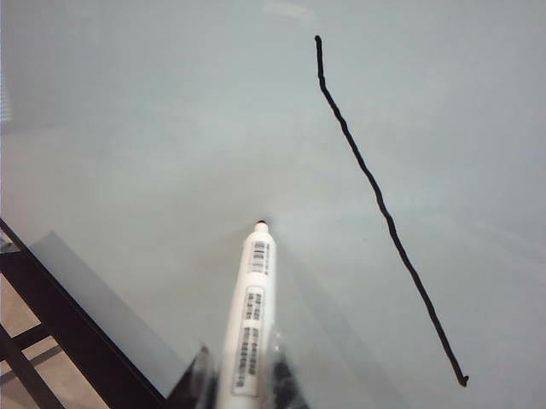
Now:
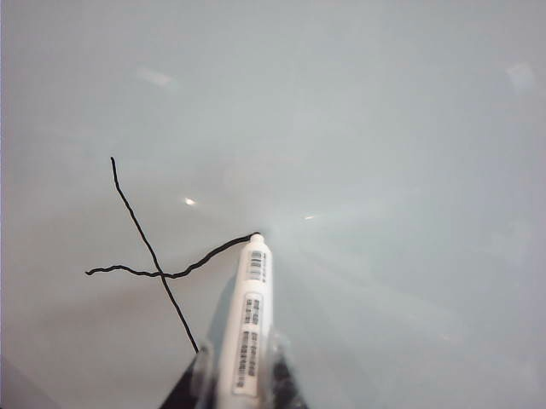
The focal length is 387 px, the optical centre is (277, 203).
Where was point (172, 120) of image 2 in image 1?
out of view
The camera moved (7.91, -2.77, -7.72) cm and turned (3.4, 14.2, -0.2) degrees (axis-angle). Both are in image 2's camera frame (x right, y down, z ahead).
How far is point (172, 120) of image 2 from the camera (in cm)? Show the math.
Same point in image 1: out of view, so can't triangulate
Depth by eye ≈ 23.3 cm
